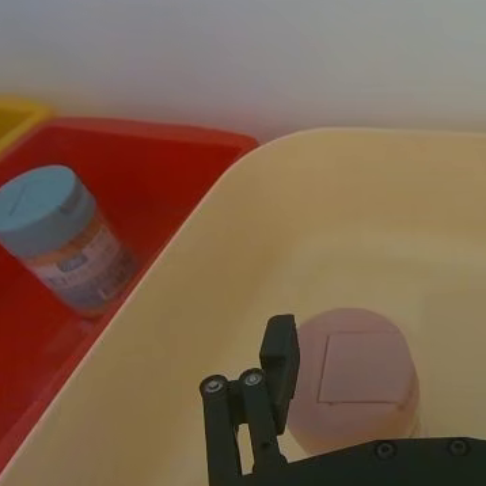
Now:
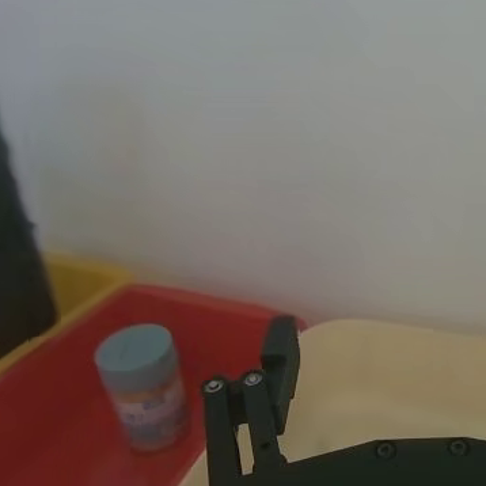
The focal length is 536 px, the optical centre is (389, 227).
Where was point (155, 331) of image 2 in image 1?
[55, 174]
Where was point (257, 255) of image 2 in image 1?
[189, 58]
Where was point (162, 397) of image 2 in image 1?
[82, 254]
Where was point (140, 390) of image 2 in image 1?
[46, 250]
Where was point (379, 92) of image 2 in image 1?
out of view
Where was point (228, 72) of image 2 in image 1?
out of view
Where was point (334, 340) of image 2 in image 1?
[295, 157]
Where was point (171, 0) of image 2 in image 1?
out of view
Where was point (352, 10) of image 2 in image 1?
out of view
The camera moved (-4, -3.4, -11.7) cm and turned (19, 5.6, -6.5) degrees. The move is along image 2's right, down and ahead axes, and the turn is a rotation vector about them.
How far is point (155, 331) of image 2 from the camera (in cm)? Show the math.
Match in image 1: (55, 174)
Lens distortion: small
Without the rotation = (55, 174) rotated by (-19, -5.6, 6.5) degrees = (-29, 312)
Shift in x = -29 - 155 = -184 px
Pixels from centre = -29 - 389 = -418 px
Depth = (focal length * move right - pixels from centre * move ahead) / shift = (536 * (-4) - (-418) * (-11.7)) / (-184) = (-2144 - 4890.6) / (-184) = -7034.6 / (-184) = 38.2 cm
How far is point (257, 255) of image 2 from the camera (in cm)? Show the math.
Match in image 1: (189, 58)
Lens distortion: small
Without the rotation = (189, 58) rotated by (-19, -5.6, 6.5) degrees = (150, 214)
Shift in x = 150 - 257 = -107 px
Pixels from centre = 150 - 389 = -239 px
Depth = (focal length * move right - pixels from centre * move ahead) / shift = (536 * (-4) - (-239) * (-11.7)) / (-107) = (-2144 - 2796.3) / (-107) = -4940.3 / (-107) = 46.2 cm
